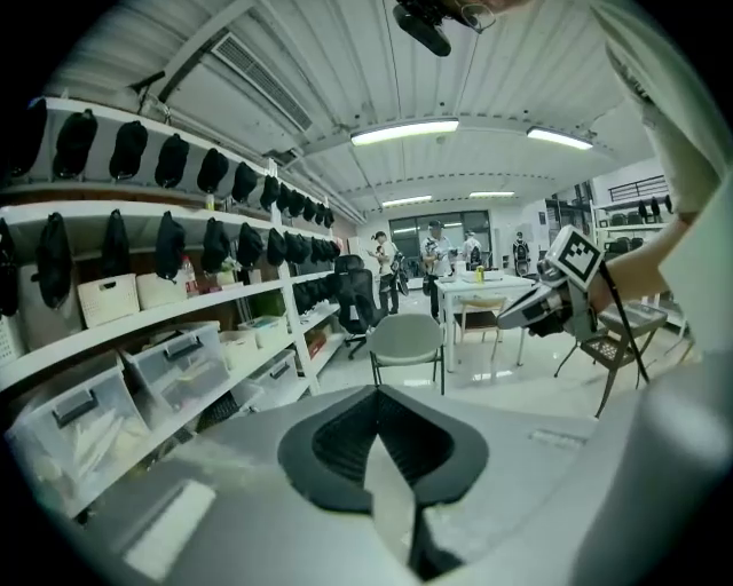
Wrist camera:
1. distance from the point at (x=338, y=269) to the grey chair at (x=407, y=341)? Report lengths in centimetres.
approx 113.0 centimetres
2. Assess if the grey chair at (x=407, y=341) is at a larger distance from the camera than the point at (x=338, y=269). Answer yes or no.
no
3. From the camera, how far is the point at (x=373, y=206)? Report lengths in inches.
That's 165.5 inches.
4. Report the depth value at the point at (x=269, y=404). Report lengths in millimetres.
Its depth is about 965 millimetres.
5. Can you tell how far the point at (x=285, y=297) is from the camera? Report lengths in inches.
Around 47.6 inches.
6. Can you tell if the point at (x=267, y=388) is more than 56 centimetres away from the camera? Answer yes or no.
yes
